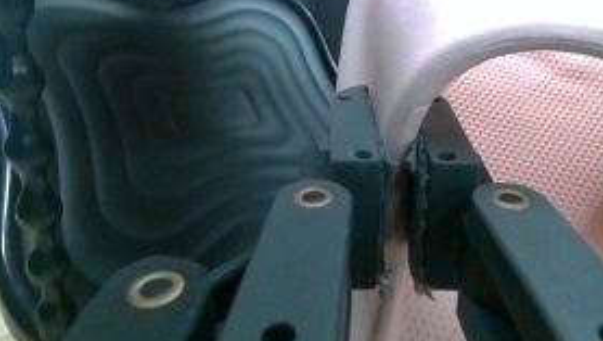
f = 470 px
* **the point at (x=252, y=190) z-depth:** 0.354 m
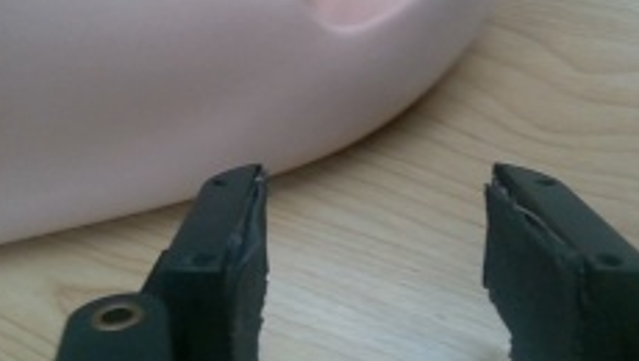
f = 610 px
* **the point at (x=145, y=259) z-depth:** 0.167 m
